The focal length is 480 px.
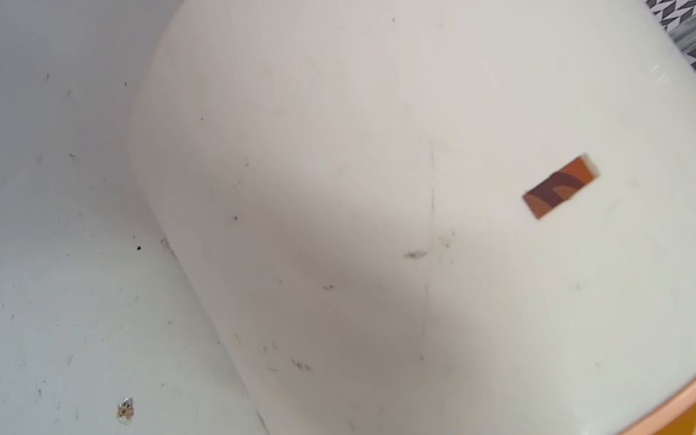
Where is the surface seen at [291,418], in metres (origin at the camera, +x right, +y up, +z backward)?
(-0.021, -0.069, -0.180)

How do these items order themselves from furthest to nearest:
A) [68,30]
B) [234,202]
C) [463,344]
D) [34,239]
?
1. [68,30]
2. [34,239]
3. [234,202]
4. [463,344]

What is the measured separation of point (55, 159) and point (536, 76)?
0.286m

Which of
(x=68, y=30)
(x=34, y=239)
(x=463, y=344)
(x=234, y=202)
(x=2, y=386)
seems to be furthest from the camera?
(x=68, y=30)

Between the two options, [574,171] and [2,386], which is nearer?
[574,171]

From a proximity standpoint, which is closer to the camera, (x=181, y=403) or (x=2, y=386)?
(x=2, y=386)

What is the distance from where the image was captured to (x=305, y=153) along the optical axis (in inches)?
5.66

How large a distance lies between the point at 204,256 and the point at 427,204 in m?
0.093

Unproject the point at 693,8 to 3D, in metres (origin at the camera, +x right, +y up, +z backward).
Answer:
(0.512, 0.295, -0.742)

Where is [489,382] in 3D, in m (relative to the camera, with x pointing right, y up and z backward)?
(0.037, -0.041, -0.134)

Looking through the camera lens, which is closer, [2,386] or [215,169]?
[215,169]

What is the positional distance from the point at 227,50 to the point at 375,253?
0.244 ft

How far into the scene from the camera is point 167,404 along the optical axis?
286 mm

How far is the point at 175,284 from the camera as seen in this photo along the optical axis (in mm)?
309

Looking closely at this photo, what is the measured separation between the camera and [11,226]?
27.2 centimetres

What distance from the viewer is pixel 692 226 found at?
14.2 cm

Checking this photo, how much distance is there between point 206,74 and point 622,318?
13.6 cm

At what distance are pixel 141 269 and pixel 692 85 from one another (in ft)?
0.953

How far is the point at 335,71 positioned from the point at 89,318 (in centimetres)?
22.6

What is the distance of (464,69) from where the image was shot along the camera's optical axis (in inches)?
5.36

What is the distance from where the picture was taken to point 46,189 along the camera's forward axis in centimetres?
28.8

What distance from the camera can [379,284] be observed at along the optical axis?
0.463 ft

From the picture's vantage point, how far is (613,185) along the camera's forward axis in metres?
0.137
